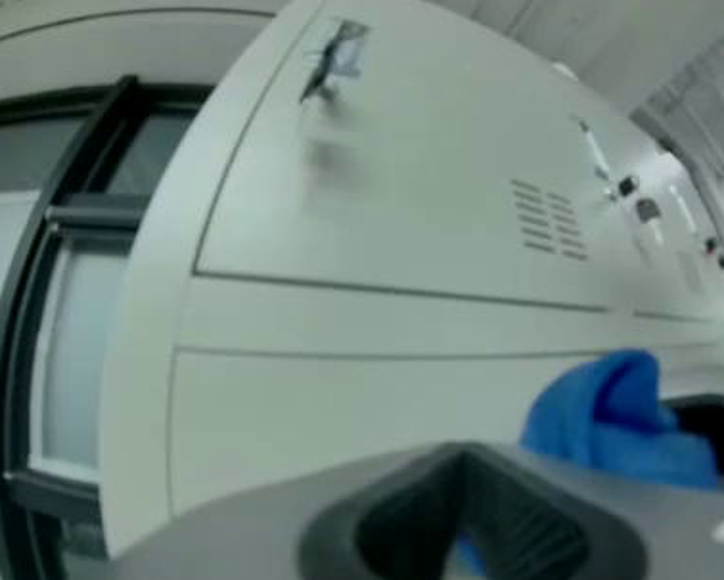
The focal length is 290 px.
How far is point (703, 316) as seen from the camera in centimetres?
19.6

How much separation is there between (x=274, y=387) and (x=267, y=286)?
42 millimetres

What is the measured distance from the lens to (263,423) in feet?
0.350

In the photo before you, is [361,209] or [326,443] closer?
[326,443]

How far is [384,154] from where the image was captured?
0.552ft

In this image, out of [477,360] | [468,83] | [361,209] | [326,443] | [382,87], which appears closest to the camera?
[326,443]

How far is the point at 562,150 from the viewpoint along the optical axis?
226mm

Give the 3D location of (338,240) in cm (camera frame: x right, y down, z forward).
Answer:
(-1.2, -2.4, 14.1)

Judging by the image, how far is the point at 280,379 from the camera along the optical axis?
0.114 meters

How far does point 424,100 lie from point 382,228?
0.433 feet

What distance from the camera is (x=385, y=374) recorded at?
12.0cm

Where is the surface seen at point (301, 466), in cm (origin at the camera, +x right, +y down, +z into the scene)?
(-2.6, 6.5, 10.3)

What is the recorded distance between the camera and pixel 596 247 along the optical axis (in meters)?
0.181

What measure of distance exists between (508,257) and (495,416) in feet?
0.307

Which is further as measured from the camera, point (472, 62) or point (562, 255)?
point (472, 62)

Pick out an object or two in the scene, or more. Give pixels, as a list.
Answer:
- cloth [621, 420]

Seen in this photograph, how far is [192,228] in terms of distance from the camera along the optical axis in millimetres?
131

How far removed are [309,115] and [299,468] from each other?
0.603 feet
